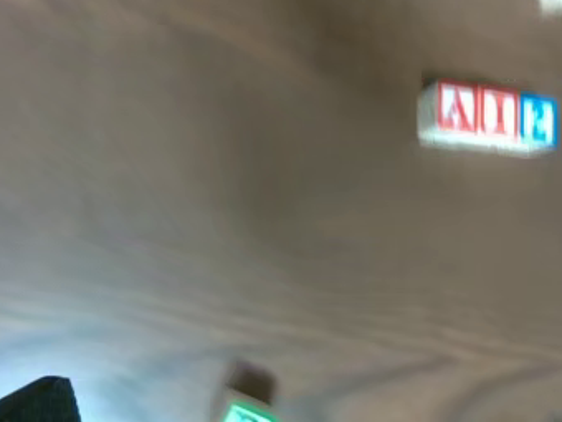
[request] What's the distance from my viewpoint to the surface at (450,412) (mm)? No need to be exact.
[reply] 349 millimetres
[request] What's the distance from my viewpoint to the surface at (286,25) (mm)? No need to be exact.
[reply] 358 millimetres
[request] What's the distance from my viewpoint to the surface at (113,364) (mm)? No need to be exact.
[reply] 314 millimetres
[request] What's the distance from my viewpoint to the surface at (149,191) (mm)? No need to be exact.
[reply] 329 millimetres
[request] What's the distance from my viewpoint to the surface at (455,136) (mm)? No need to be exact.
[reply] 354 millimetres
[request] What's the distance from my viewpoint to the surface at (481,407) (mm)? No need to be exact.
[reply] 353 millimetres
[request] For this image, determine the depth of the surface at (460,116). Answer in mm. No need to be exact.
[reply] 342 millimetres
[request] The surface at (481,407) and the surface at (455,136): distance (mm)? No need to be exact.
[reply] 185 millimetres
